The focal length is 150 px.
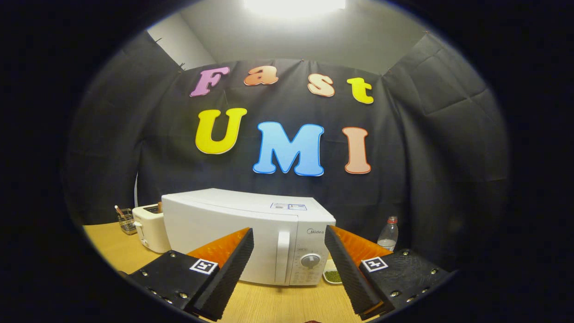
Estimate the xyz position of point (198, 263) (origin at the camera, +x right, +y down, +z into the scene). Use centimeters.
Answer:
(-5.5, 7.1, 6.0)

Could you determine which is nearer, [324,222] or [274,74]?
[324,222]

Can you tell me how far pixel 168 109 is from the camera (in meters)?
0.803

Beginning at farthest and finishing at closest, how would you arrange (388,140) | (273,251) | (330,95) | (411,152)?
(330,95), (388,140), (411,152), (273,251)

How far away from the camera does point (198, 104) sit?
2.717ft

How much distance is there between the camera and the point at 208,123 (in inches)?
31.21

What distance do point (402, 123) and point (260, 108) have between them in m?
0.883

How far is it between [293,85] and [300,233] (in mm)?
940

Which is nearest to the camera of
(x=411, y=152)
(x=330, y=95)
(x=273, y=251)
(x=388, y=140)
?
(x=273, y=251)

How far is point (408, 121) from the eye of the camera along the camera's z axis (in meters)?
0.681

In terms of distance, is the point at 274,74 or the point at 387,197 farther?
the point at 274,74

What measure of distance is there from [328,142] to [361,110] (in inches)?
14.46

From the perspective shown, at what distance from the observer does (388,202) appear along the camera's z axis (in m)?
0.670

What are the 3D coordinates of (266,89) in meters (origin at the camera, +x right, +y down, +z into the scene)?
(-0.133, -0.527, 0.854)

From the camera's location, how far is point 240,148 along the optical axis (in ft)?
2.491

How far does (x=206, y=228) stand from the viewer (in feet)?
0.818

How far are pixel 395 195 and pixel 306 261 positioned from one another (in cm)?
71.7

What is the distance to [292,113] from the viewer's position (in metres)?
0.807

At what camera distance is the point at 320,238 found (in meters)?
0.240

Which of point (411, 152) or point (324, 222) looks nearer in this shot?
point (324, 222)

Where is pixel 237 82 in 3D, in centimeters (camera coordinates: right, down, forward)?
(-33.9, -63.4, 87.7)

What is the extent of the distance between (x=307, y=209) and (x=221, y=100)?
0.899 m

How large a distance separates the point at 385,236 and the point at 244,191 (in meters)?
0.633
